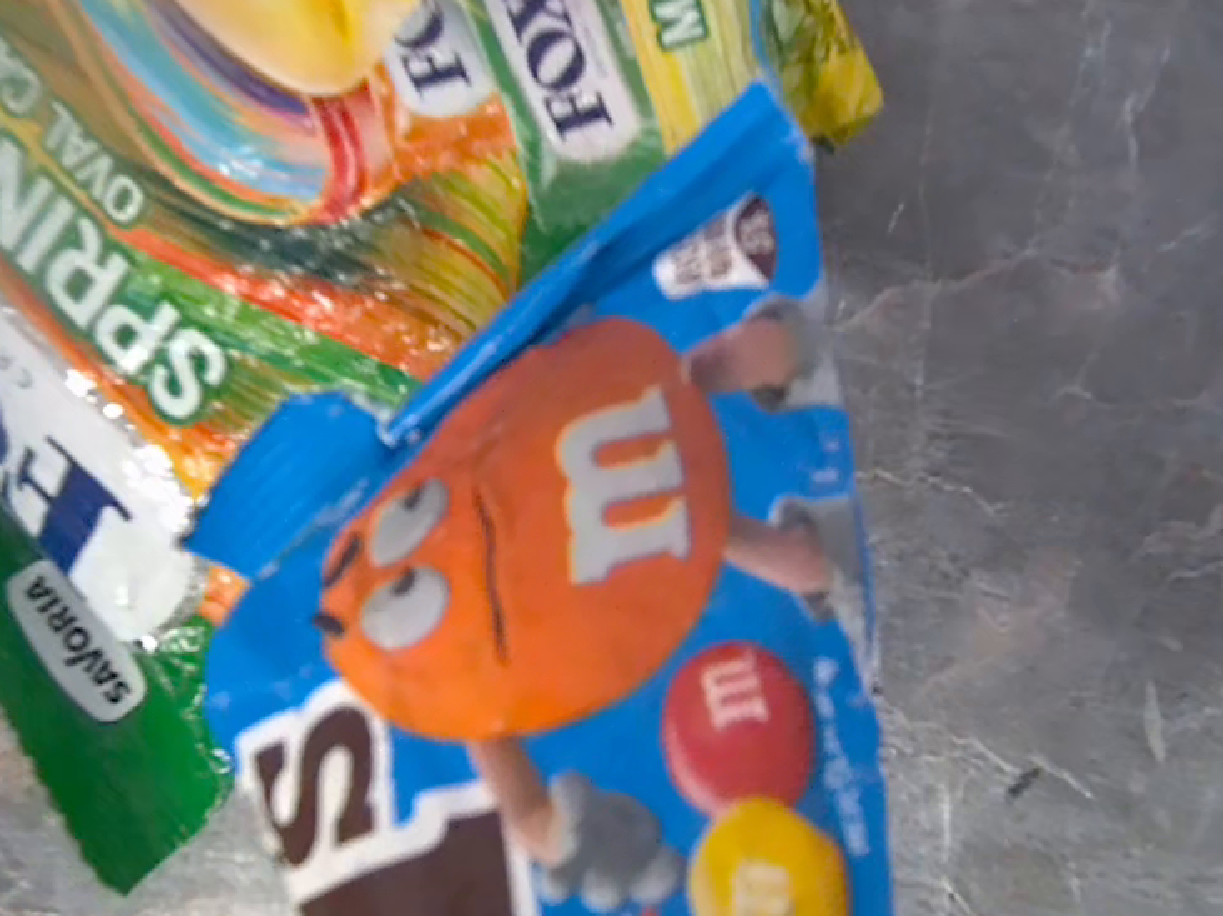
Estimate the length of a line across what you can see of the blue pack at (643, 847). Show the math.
True size: about 3.9 cm
Opposite edges: (287, 879), (885, 826)
Size in the image = sqrt((885 - 287)^2 + (879 - 826)^2) = 600 px
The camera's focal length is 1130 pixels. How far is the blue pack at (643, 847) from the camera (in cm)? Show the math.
Distance = focal length * true size / size in the image = 1130 * 3.9 / 600 = 7.3 cm
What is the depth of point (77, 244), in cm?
13.1
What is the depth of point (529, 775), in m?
0.070
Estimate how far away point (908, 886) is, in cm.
17.0
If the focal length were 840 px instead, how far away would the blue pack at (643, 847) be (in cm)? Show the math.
Distance = focal length * true size / size in the image = 840 * 3.9 / 600 = 5.5 cm
